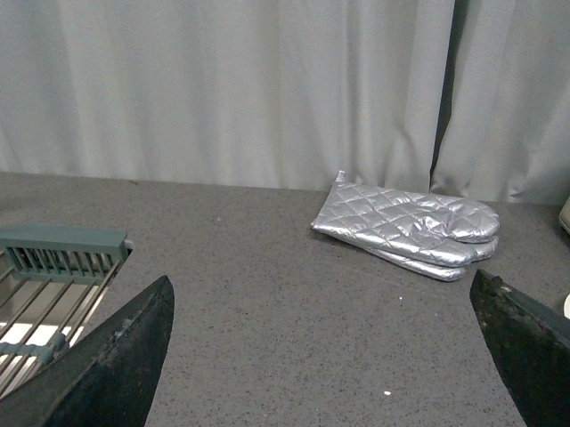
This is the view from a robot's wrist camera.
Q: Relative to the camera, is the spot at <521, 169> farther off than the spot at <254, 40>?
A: yep
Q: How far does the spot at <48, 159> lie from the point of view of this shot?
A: It's 0.663 m away.
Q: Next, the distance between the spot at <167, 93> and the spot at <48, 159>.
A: Roughly 0.283 m in a straight line.
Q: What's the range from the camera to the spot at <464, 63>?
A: Around 0.516 m.
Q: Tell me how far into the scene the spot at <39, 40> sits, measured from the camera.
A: Close to 0.546 m.
